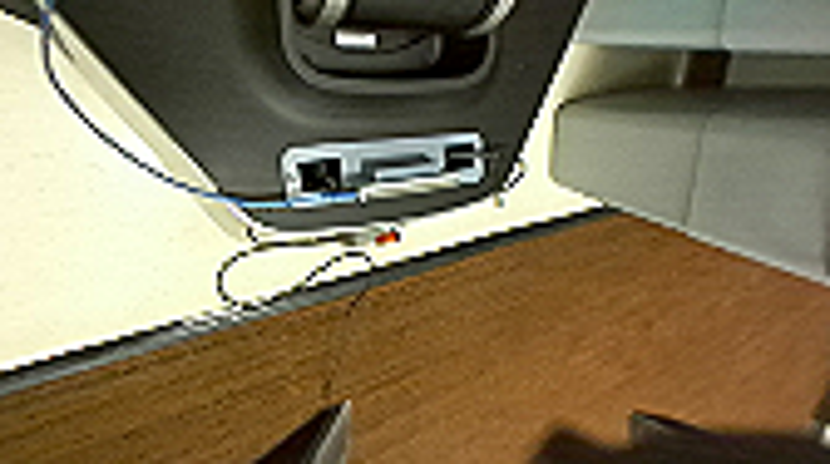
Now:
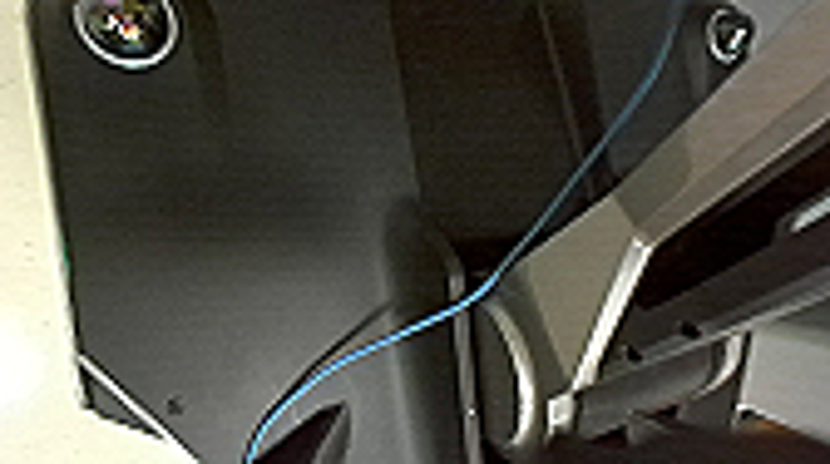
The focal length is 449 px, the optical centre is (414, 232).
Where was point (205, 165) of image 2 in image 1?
out of view
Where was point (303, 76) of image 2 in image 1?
out of view
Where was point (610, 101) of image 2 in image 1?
out of view
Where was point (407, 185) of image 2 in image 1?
out of view
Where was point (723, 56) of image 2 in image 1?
out of view
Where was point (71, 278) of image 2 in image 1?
out of view
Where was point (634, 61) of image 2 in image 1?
out of view
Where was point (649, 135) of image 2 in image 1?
out of view
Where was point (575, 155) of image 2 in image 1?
out of view
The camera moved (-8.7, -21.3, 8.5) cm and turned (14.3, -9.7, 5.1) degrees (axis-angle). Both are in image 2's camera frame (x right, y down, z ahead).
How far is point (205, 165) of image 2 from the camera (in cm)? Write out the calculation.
Match in image 1: out of view, so can't triangulate
Estimated depth ≈ 28.6 cm
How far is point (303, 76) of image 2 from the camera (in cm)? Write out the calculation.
Match in image 1: out of view, so can't triangulate
Estimated depth ≈ 31.1 cm
